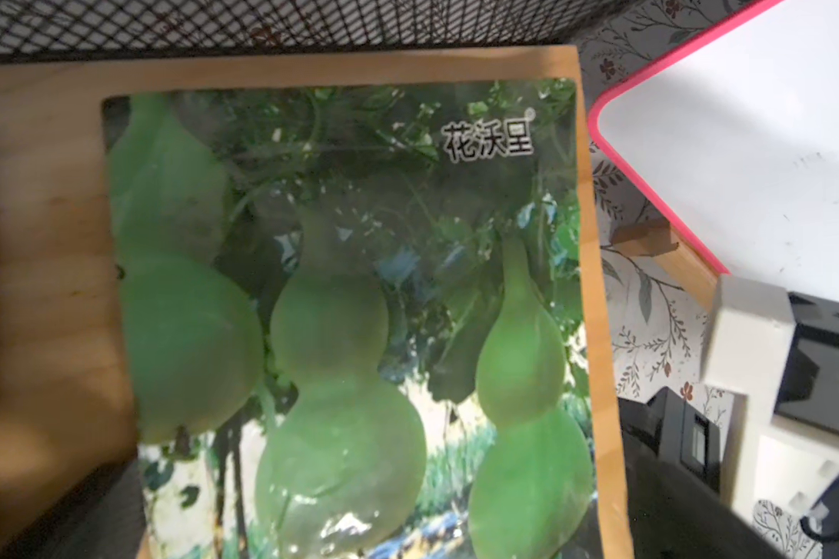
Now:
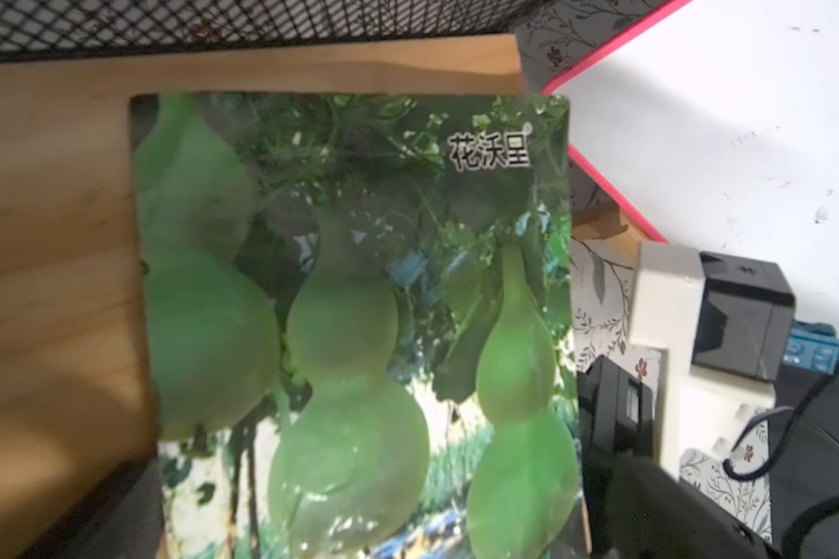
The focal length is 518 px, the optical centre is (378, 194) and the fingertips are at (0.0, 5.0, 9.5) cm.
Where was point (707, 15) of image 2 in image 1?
[774, 30]
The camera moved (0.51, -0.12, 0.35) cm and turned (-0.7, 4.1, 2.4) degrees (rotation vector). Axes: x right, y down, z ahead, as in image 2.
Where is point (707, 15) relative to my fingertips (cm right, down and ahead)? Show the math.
In image 1: (774, 30)
Lens distortion: small
Corrected for the turn = (774, 30) rotated by (0.7, -4.1, -2.4) degrees = (713, 16)
Parallax in x = 713 - 707 = 6 px, too small to triangulate
Depth: about 25.2 cm
Right of the camera: about 16.0 cm
Down from the camera: about -8.1 cm
From the fingertips = (right, down, depth) - fingertips = (16.0, -8.1, 25.2) - (0.0, 5.0, 9.5) = (16.0, -13.1, 15.7) cm
Would closing now pinch that exact spot? no
